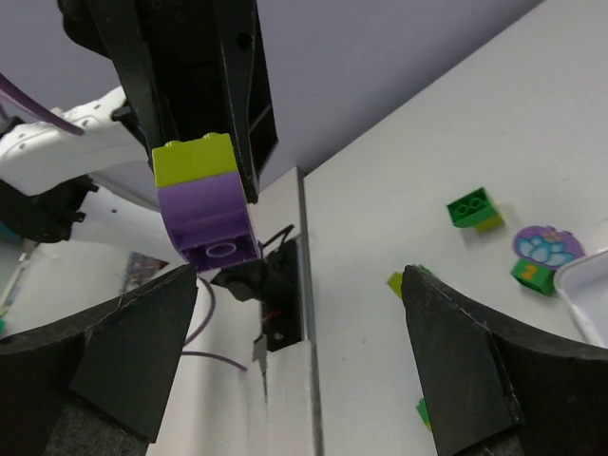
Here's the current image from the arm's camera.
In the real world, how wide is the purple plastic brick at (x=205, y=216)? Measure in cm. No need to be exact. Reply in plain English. About 3 cm, judging by the image.
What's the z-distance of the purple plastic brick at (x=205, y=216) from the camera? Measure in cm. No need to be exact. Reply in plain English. It's roughly 14 cm from the lens.
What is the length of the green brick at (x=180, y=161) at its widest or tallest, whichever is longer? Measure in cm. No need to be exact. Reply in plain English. Roughly 3 cm at its longest.
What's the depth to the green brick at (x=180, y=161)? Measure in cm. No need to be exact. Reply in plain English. 15 cm or so.
